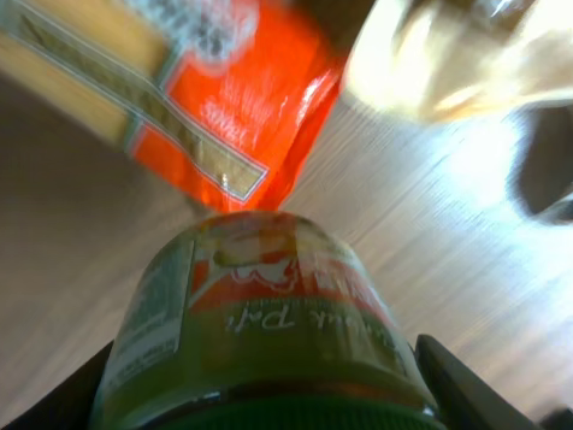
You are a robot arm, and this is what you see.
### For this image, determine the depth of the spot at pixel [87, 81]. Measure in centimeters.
13.9cm.

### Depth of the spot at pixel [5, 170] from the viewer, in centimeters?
17.2cm.

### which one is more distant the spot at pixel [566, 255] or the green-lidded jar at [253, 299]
The spot at pixel [566, 255].

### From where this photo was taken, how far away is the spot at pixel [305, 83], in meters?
0.145m.

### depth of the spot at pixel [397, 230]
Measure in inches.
8.5in.

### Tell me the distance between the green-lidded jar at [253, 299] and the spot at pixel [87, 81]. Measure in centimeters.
11.7cm.

